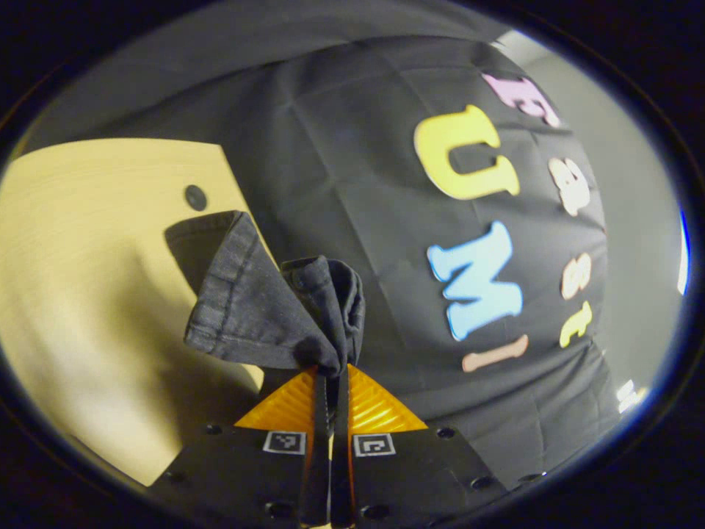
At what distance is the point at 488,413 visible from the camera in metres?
0.764

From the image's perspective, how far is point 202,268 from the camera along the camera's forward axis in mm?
107

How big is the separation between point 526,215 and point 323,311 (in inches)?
32.89

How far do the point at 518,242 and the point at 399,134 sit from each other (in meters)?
0.567

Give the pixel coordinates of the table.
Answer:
[78,279]

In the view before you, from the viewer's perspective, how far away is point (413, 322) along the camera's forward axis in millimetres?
749

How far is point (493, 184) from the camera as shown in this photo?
2.068ft

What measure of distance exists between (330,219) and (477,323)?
65.1cm

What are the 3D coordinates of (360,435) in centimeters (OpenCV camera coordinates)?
(0.5, 7.5, 6.9)

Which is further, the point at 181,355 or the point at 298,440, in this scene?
the point at 181,355

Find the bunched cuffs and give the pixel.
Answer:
(277, 308)

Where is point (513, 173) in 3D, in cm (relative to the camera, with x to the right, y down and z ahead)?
(56.4, -35.5, 61.3)

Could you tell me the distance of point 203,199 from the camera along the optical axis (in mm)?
391

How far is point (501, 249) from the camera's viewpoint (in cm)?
67.5

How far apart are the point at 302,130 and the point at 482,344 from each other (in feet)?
3.536

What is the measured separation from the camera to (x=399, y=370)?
817mm

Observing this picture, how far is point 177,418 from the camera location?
0.531 feet

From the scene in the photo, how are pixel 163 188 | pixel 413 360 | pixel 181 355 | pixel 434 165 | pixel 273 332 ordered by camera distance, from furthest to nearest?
1. pixel 413 360
2. pixel 434 165
3. pixel 163 188
4. pixel 181 355
5. pixel 273 332

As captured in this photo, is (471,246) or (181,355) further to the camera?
(471,246)
